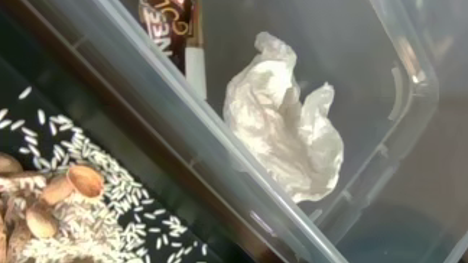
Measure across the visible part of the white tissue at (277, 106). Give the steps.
Actual size ≈ 7.2 cm
Edges: (244, 71), (338, 171)
Size in the image = √((338 − 244)² + (171 − 71)²) = 137 px
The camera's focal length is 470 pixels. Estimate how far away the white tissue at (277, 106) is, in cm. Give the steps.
Distance from the camera = focal length × actual size / size in the image = 470 × 7.2 / 137 = 24.7 cm
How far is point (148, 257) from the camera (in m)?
0.269
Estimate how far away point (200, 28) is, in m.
0.224
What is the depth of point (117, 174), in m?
0.250
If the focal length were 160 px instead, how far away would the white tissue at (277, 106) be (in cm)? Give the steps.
Distance from the camera = focal length × actual size / size in the image = 160 × 7.2 / 137 = 8.4 cm
